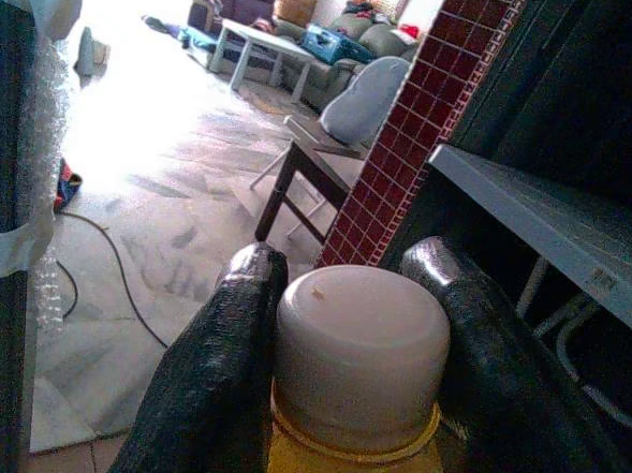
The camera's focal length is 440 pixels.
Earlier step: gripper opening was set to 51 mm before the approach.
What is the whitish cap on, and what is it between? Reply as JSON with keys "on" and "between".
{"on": "yellow container", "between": "two black gripper fingers"}
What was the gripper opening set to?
51 mm
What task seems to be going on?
Gripping or carrying a capped yellow container
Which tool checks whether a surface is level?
A spirit level
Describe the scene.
Two black gripper fingers are around a yellow container with a whitish cap in the foreground. Behind it is a room with a pale marble-like floor, a chair, a light-coloured table and a sofa with things piled on it. A column with dark red tiles stands to the right, and bright light washes out the upper left.
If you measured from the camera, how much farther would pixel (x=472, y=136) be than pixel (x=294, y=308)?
About 71.9 centimetres
